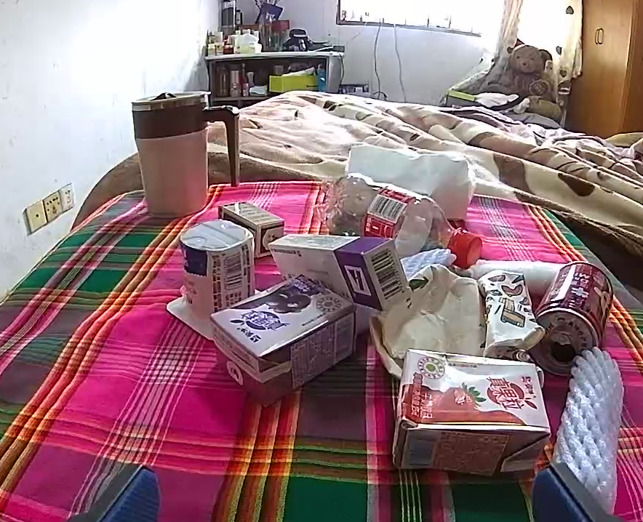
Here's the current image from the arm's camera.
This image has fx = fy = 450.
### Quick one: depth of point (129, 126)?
174.6 cm.

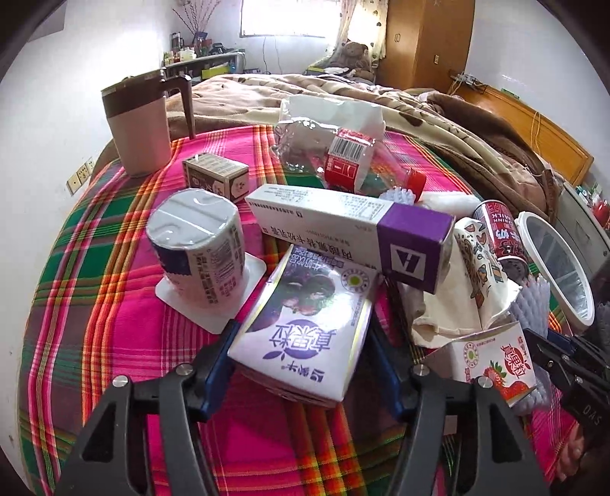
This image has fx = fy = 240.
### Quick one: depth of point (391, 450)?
9.0 cm.

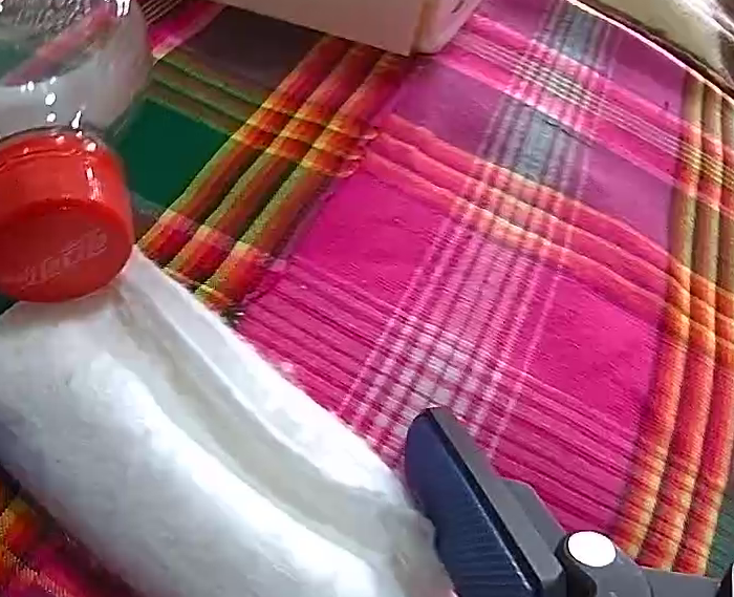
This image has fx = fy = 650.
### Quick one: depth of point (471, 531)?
9.2 cm.

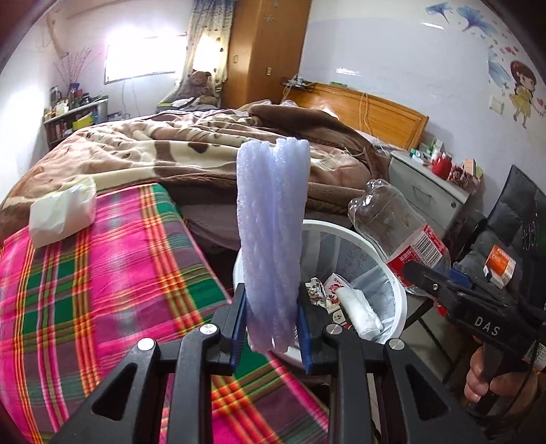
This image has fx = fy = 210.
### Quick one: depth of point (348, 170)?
74.9 cm.

